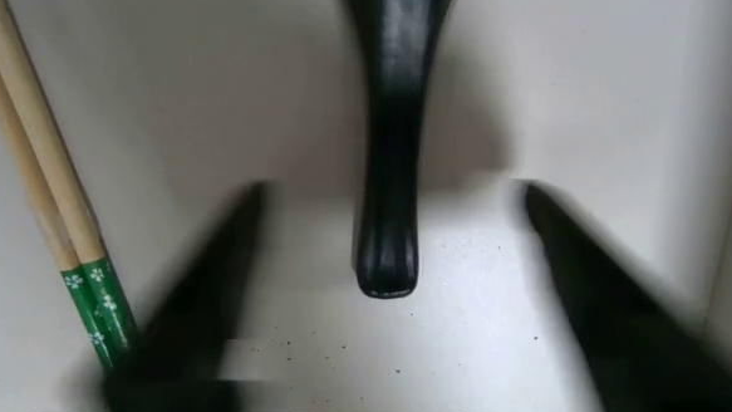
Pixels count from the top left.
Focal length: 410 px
pixel (412, 177) depth estimate = 14.6 centimeters
depth of pixel (14, 30) = 12.4 centimeters
measured depth of pixel (672, 256) = 16.8 centimeters
distance camera to pixel (112, 318) = 15.3 centimeters
depth at pixel (300, 333) = 17.3 centimeters
pixel (648, 158) depth from viewpoint = 15.1 centimeters
camera range to pixel (430, 386) = 18.8 centimeters
